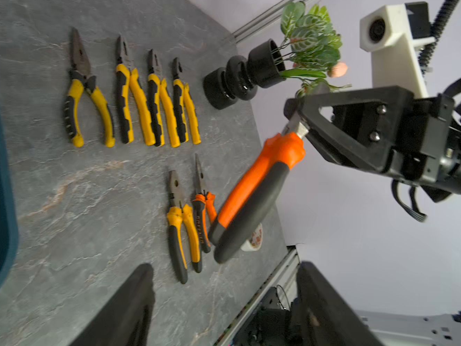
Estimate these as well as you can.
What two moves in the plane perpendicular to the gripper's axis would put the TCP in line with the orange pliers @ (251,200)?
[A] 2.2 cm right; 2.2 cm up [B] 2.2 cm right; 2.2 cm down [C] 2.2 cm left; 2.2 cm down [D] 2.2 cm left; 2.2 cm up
[B]
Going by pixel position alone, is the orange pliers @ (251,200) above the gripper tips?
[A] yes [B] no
[A]
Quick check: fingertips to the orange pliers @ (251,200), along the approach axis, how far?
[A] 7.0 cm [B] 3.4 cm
[A]
